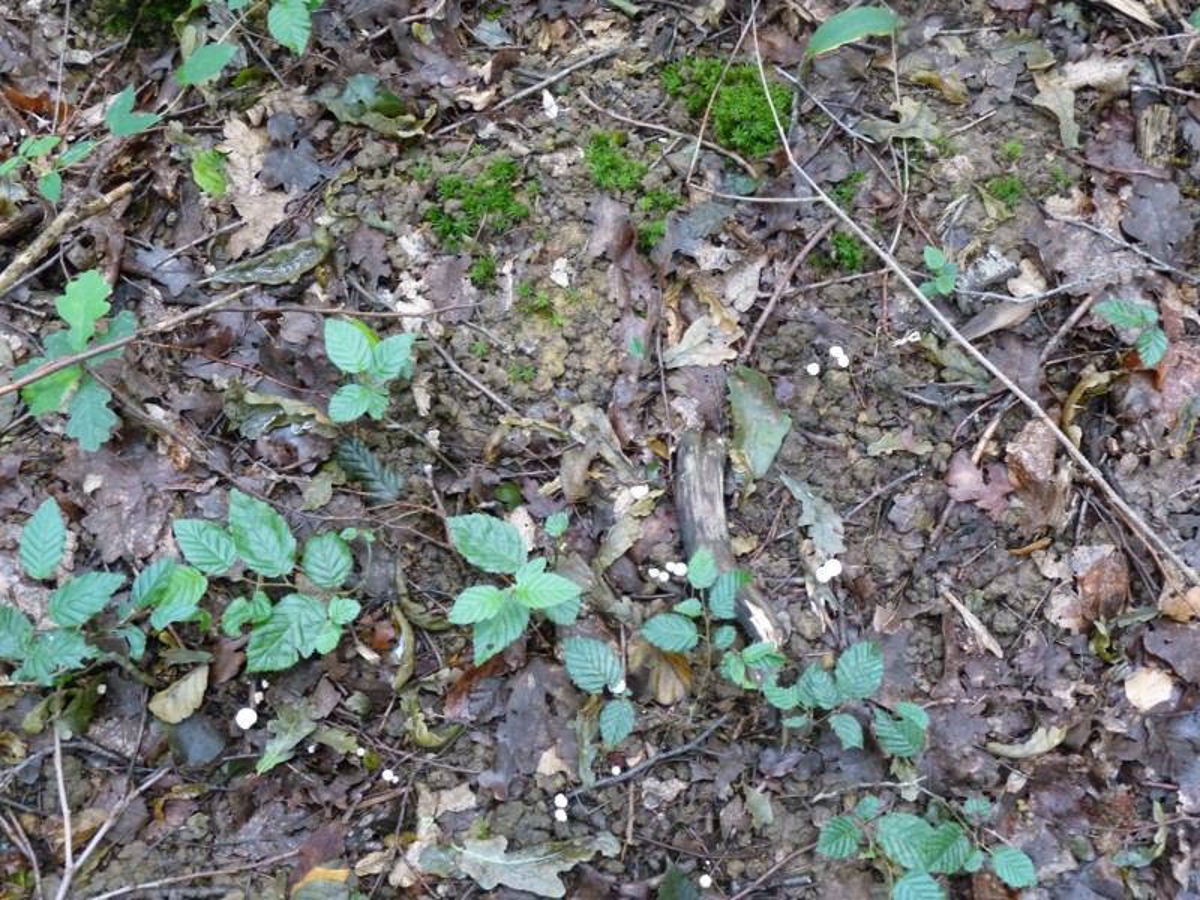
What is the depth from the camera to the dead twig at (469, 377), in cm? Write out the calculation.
Edge pixels: (428, 339), (515, 414)
Actual size across the line of sight ≈ 8.8 cm
Size in pixels = √((515 - 428)² + (414 - 339)²) = 115 px
Focal length ≈ 1660 px
Depth = focal length × actual size / size in pixels = 1660 × 8.8 / 115 = 127.0 cm
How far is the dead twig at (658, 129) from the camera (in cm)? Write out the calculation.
Edge pixels: (579, 96), (755, 168)
Actual size across the line of sight ≈ 16.8 cm
Size in pixels = √((755 - 579)² + (168 - 96)²) = 190 px
Depth = focal length × actual size / size in pixels = 1660 × 16.8 / 190 = 146.8 cm
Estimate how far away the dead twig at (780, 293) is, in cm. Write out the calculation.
Edge pixels: (832, 220), (741, 361)
Actual size across the line of sight ≈ 13.1 cm
Size in pixels = √((832 - 741)² + (361 - 220)²) = 168 px
Depth = focal length × actual size / size in pixels = 1660 × 13.1 / 168 = 129.4 cm
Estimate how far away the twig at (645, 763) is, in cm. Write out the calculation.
Edge pixels: (567, 796), (730, 715)
Actual size across the line of sight ≈ 12.6 cm
Size in pixels = √((730 - 567)² + (796 - 715)²) = 182 px
Depth = focal length × actual size / size in pixels = 1660 × 12.6 / 182 = 114.9 cm
